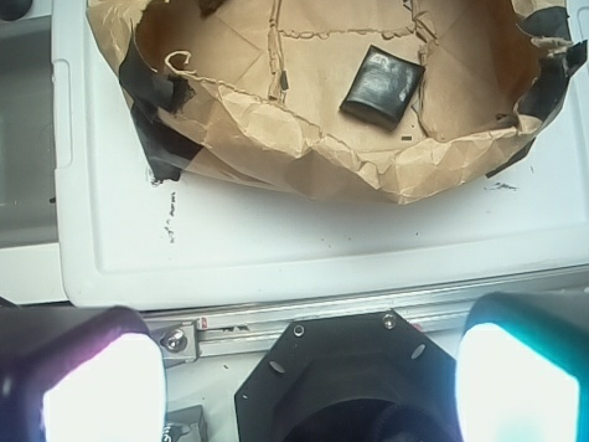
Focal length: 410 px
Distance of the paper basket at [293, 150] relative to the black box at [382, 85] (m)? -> Approximately 0.124 m.
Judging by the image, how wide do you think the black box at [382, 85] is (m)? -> Approximately 0.041 m.
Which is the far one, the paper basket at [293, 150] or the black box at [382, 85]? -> The black box.
